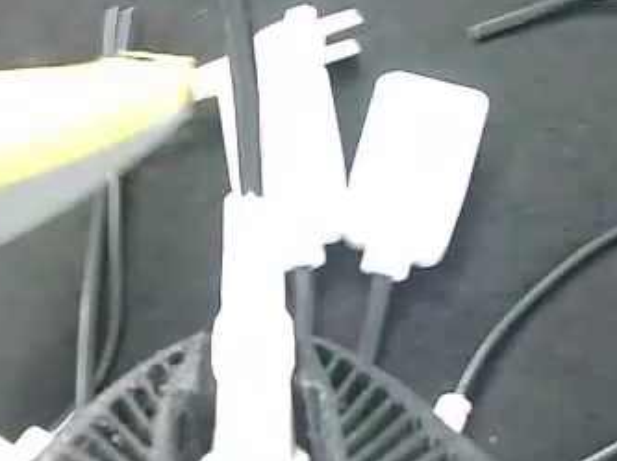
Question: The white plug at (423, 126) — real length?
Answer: Probably 2.2 inches.

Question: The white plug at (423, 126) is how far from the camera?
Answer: The depth is 9.0 inches.

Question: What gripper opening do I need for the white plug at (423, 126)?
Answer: I'd estimate 1.2 inches.

